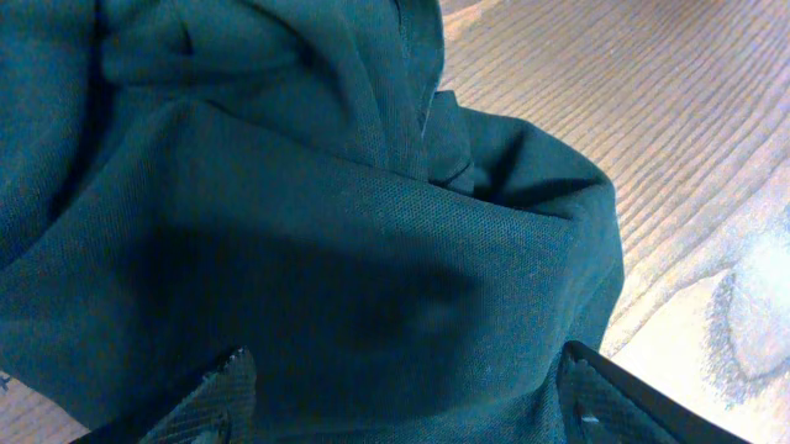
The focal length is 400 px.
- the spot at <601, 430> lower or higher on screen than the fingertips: Lower.
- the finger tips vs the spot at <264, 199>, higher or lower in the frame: Lower.
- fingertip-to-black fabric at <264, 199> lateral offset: Left: 0.041 m.
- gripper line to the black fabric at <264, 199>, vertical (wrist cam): Up: 0.024 m.
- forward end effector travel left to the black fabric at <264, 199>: 0.044 m.
